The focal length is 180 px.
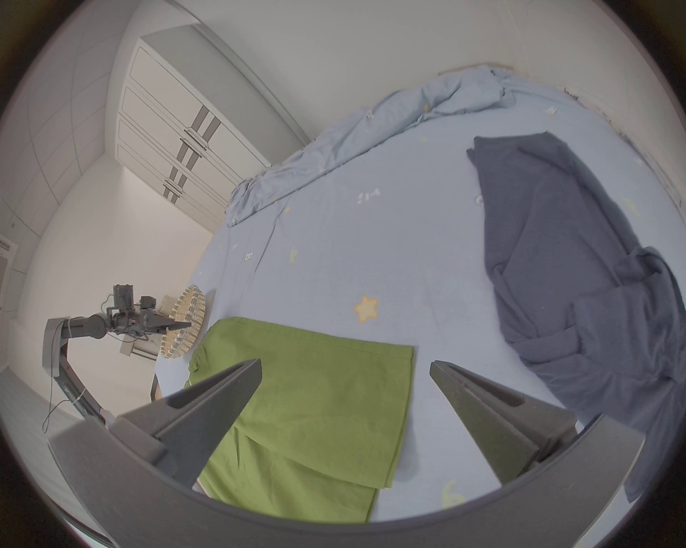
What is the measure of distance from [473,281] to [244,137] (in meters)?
1.429

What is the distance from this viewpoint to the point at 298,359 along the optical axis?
234 mm

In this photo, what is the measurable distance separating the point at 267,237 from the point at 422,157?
18.31 inches

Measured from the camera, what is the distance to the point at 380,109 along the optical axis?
1.514ft

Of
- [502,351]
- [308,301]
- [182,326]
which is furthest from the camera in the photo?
[182,326]

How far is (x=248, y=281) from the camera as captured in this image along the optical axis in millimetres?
453

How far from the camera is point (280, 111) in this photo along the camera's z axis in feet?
3.851

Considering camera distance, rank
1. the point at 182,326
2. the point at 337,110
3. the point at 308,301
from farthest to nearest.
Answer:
the point at 337,110 > the point at 182,326 > the point at 308,301

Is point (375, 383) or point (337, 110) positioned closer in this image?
point (375, 383)

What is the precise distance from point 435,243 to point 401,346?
137 millimetres

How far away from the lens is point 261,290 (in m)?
0.394

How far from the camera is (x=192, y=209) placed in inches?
66.87

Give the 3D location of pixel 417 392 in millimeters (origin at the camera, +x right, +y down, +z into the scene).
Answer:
(73, 114, 154)

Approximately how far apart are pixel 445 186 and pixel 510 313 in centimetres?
22.3

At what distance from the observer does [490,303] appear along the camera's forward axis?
0.516ft

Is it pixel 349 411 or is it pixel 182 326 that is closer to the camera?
pixel 349 411

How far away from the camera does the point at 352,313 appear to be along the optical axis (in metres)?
0.242

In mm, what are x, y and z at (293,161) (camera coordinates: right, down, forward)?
(-197, -452, 663)

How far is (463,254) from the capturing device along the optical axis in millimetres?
198

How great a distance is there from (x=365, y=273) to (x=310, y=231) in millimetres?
201

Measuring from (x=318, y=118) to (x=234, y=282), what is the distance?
146.6cm

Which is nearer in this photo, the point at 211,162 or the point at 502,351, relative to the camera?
the point at 502,351

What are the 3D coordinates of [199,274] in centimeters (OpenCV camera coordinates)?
(-80.3, -0.3, 88.5)
